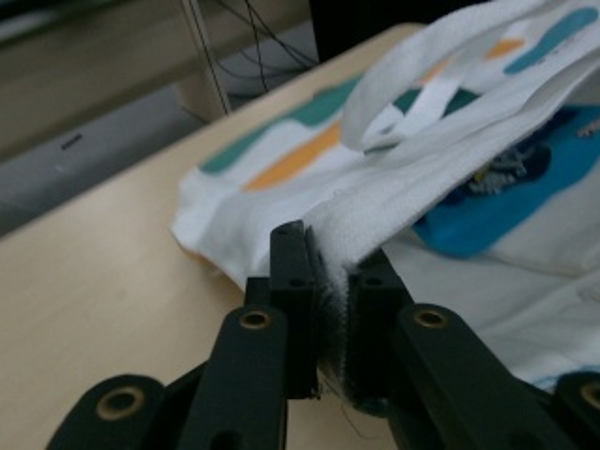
Is it more than 200 cm from the camera to pixel [119, 72]? (yes/no)
no
How far is pixel [113, 306] from pixel [120, 231]? (in cm)
11.1 cm
is pixel [210, 75] more distant from the lens than pixel [147, 242]
(yes/no)
yes
What's the depth of pixel [83, 85] in this frame? (in cm)
139.5 cm
Q: distance between pixel [300, 90] and pixel [83, 85]? (in cm)
110.5 cm
What depth would a depth sensor at the camera report for pixel [120, 231]? (in cm)
44.5 cm
